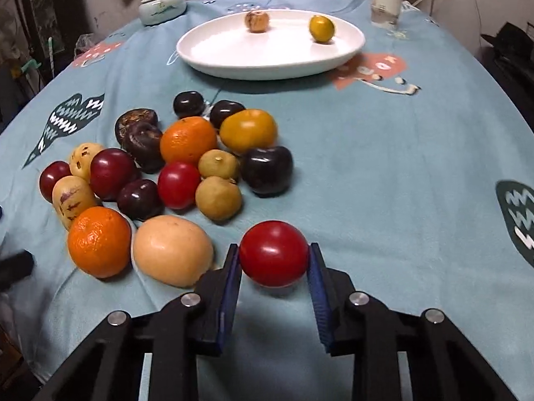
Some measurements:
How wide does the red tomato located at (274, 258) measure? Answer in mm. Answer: 30
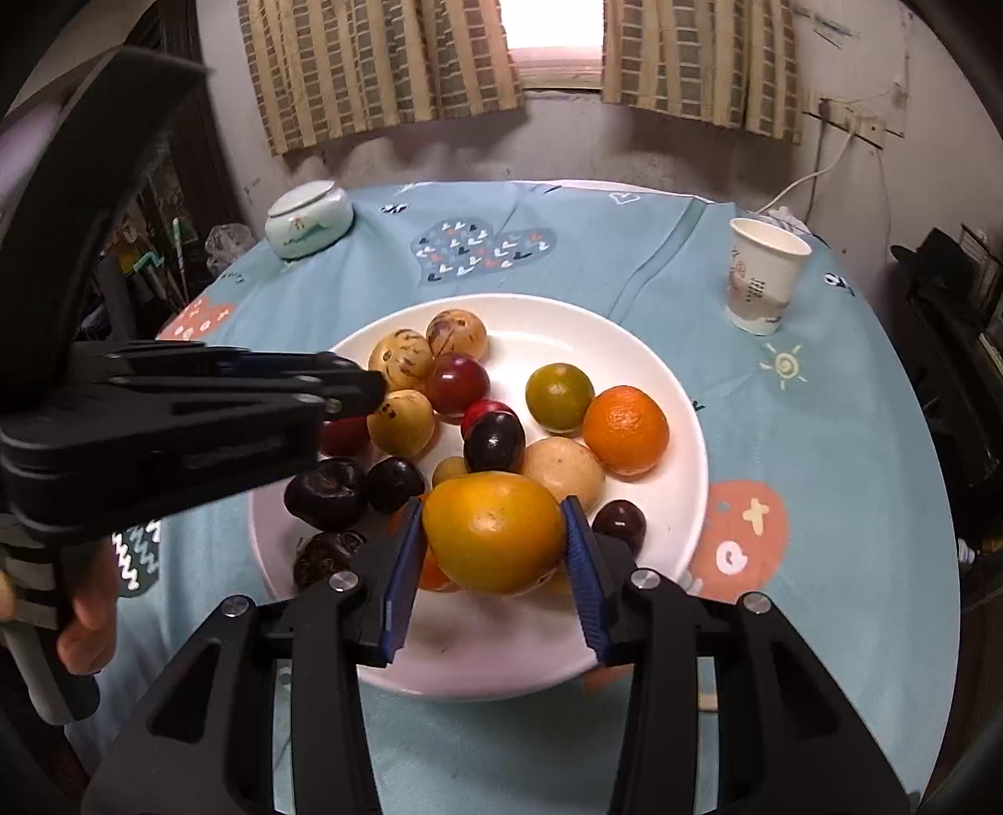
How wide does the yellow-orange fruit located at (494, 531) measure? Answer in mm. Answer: 37
